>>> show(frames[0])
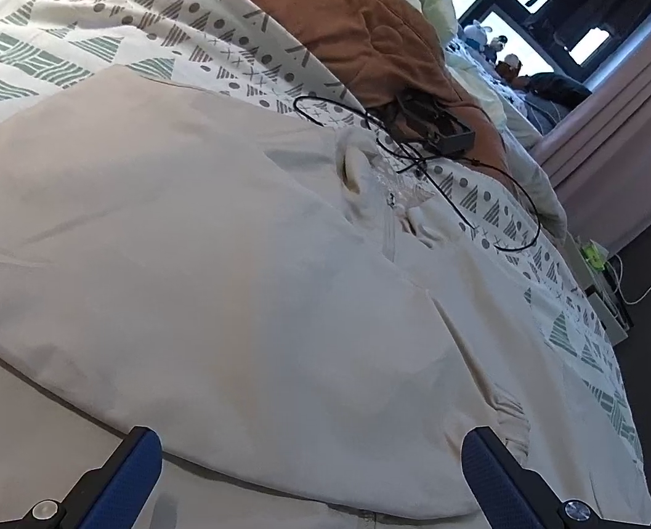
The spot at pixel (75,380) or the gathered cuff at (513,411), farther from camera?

The gathered cuff at (513,411).

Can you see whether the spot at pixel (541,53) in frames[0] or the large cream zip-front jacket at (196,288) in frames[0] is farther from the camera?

The spot at pixel (541,53) in frames[0].

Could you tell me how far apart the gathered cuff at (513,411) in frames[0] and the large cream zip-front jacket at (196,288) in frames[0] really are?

24.6cm.

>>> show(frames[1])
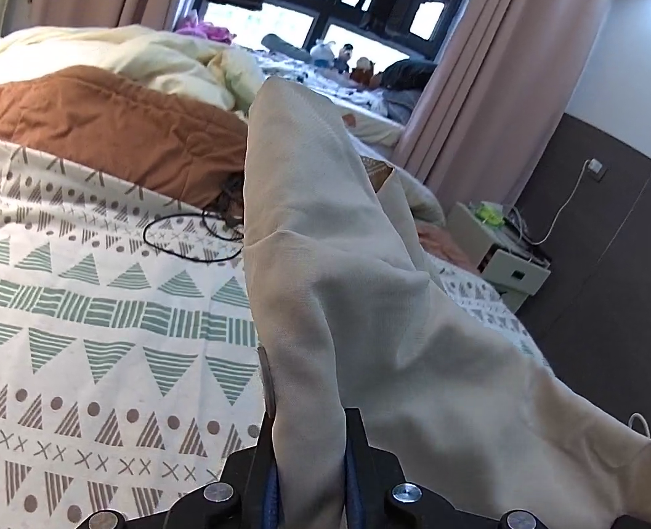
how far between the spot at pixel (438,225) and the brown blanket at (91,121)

106.9cm.

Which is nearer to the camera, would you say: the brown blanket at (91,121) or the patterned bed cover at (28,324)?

The patterned bed cover.

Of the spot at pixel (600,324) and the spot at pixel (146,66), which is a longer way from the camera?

The spot at pixel (600,324).

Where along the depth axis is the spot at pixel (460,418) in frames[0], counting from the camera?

23.3cm.

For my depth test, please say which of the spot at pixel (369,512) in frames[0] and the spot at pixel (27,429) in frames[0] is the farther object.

The spot at pixel (369,512) in frames[0].

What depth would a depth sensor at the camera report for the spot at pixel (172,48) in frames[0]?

40.6cm.

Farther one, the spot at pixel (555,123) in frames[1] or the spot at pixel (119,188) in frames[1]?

The spot at pixel (555,123) in frames[1].

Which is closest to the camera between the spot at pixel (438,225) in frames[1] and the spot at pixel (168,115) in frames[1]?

The spot at pixel (168,115) in frames[1].

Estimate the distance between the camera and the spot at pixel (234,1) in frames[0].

42.7cm.

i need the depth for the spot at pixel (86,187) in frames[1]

57.9cm.

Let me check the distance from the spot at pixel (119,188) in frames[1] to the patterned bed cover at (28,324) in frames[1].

32.8cm.

